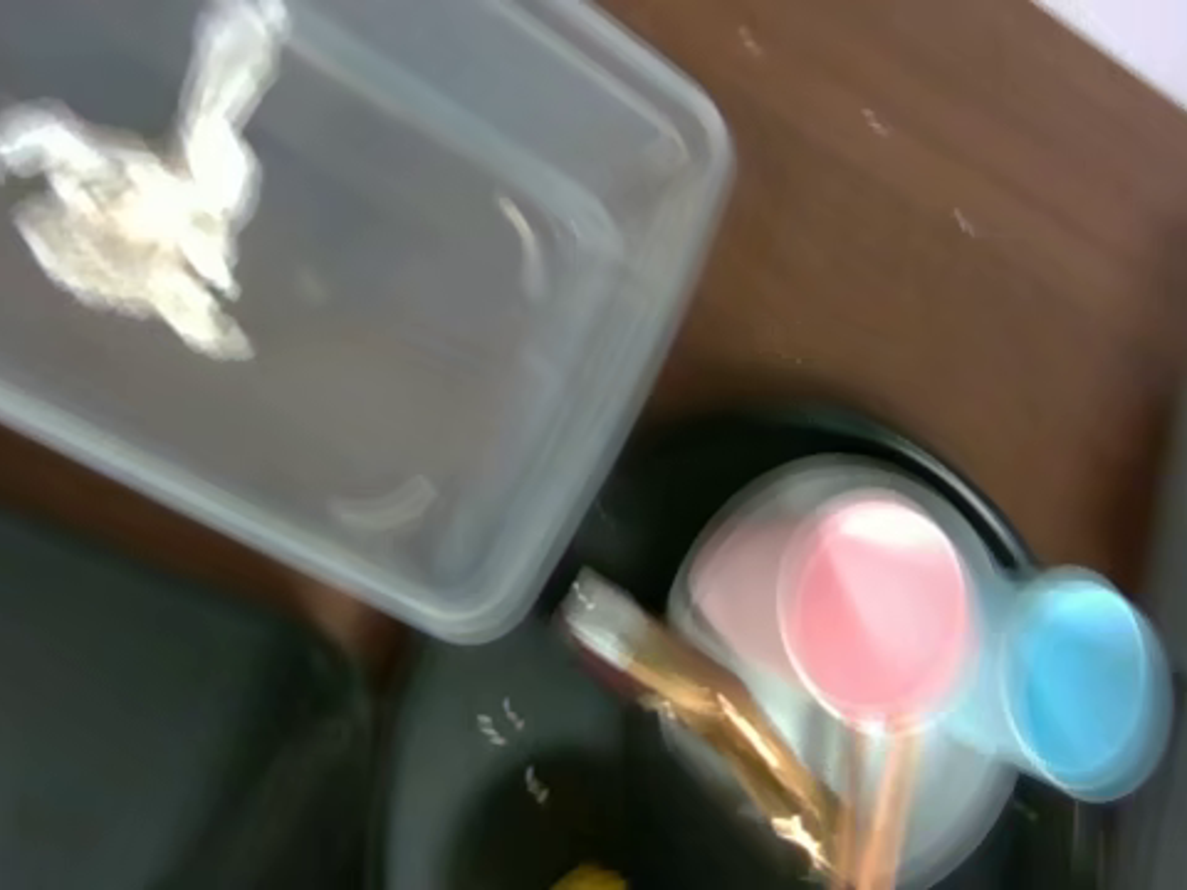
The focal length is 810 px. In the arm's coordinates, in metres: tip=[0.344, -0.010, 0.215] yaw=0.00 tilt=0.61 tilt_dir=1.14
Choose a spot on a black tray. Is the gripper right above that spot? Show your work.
Black tray: at (458, 804)
Where the gripper would land: (332, 586)
Gap right in the picture ≈ 0.050 m
Gap up in the picture ≈ -0.086 m
Picture right, in the arm's axes = (cos(yaw), sin(yaw)) = (cos(0.00), sin(0.00)) = (1.000, 0.000)
Picture up, in the arm's axes = (-sin(yaw), cos(yaw)) = (0.000, 1.000)
Move = gap right × picture right + gap up × picture up = 0.050 × (1.000, 0.000) + (-0.086) × (0.000, 1.000) = (0.050, -0.086) m
New position = tip + move = (0.344, -0.010) + (0.050, -0.086) = (0.394, -0.096) m
Length of the move = √(0.050² + (-0.086)²) = 0.099 m
Lined up (within 0.02 m)? 0.099 ≥ 0.02, so no
